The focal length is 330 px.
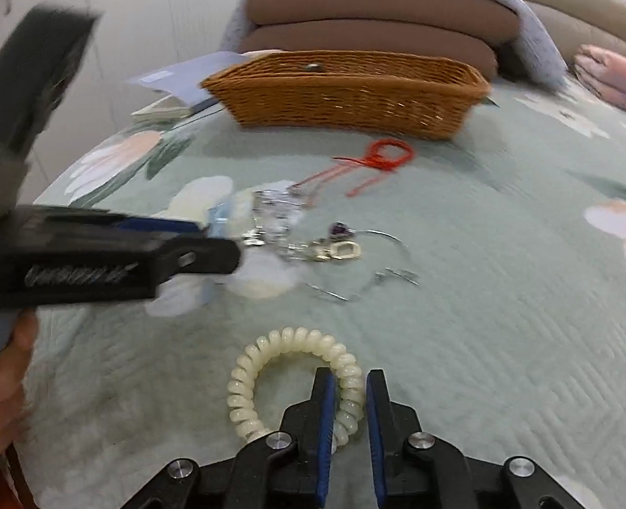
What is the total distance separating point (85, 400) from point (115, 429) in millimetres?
29

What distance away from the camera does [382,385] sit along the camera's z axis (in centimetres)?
10.0

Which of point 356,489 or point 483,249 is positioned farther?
point 483,249

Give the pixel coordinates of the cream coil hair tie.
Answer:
(280, 367)

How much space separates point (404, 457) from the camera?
0.066 metres

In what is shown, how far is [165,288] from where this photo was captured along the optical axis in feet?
0.565

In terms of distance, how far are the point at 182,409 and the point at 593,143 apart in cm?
56.3

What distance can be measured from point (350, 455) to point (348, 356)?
4.0 cm

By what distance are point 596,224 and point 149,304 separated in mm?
320

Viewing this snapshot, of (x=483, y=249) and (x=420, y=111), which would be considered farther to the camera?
(x=420, y=111)

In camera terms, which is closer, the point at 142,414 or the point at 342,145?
the point at 142,414

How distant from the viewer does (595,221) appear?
0.187 m

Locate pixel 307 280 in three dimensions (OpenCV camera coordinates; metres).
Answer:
(-0.003, 0.013, 0.166)

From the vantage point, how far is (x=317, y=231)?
0.193 m

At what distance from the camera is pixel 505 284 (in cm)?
15.0

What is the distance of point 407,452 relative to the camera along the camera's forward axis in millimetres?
66

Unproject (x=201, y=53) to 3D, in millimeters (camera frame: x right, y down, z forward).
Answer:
(-561, -984, 1285)

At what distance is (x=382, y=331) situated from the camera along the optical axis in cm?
13.9
